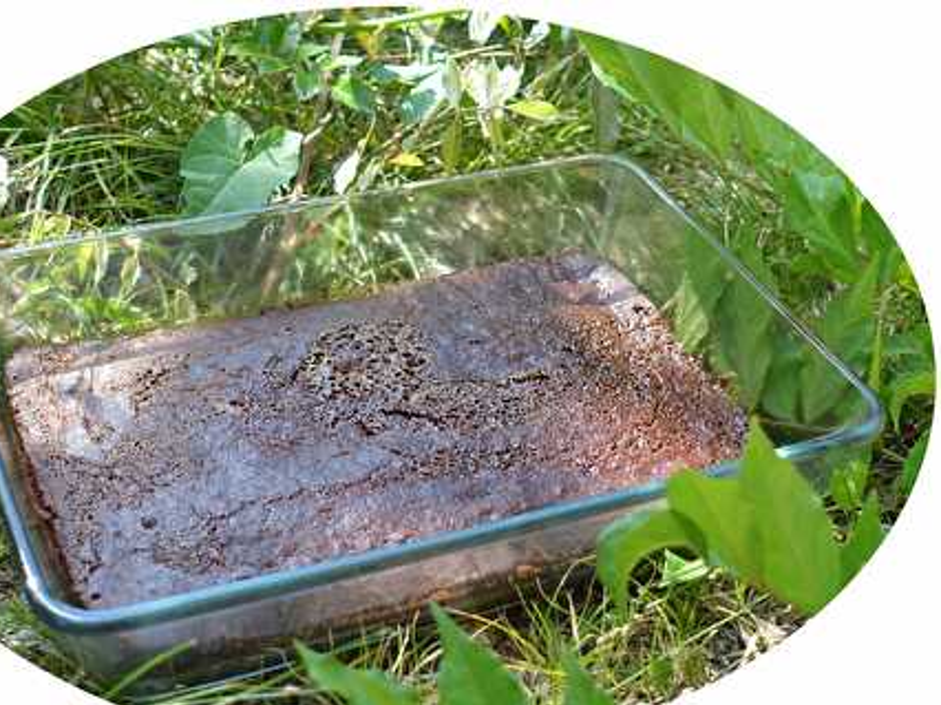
Input: Depth ordering question: the chocolate cake in front of the glass dish rim relative to the camera? Answer yes or no.
Output: No
Input: Is distance camera to the glass baking dish at pixel column 345, row 270 smaller than 20 in? Answer yes or no.
Output: No
Input: i need the depth for the spot at column 707, row 310
Output: Relative to the camera, the spot at column 707, row 310 sits at a depth of 40.5 in.
Input: the depth at the spot at column 588, row 133?
Output: The camera depth at the spot at column 588, row 133 is 45.8 in.
